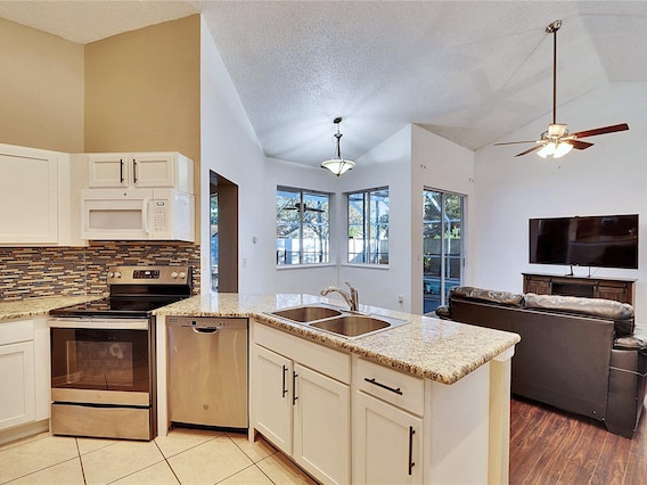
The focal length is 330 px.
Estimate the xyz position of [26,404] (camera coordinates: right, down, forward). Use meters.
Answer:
(-1.93, 1.06, 2.17)

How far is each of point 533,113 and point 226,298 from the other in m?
5.78

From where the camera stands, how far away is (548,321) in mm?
2501

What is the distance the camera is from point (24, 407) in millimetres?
2160

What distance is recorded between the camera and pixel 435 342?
1528 millimetres

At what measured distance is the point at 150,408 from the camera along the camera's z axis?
2211 mm

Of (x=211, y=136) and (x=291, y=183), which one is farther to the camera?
(x=291, y=183)

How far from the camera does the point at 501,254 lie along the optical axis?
618cm

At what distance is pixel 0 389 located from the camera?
2.09 m

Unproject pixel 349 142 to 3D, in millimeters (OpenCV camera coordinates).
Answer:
(406, -1591, 5347)

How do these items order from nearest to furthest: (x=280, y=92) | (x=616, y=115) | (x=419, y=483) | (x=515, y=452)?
(x=419, y=483) < (x=515, y=452) < (x=280, y=92) < (x=616, y=115)

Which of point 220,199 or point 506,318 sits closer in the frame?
point 506,318

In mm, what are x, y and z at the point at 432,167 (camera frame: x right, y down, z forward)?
(1776, -1221, 5490)

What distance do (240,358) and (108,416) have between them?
3.15 ft

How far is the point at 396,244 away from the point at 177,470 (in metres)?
4.06

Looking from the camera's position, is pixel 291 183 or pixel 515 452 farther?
pixel 291 183

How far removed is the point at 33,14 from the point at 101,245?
6.03 feet

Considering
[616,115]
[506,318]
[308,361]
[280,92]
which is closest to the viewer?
[308,361]

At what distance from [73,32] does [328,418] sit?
353 centimetres

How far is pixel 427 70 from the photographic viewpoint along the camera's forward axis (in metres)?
3.81

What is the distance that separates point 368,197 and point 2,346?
5.09 m

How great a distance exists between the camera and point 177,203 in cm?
246

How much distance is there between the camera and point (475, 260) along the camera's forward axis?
6522mm
